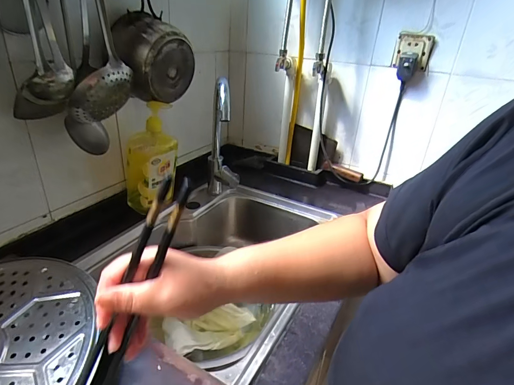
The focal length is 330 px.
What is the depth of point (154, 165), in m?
0.752
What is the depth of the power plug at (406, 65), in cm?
82.0
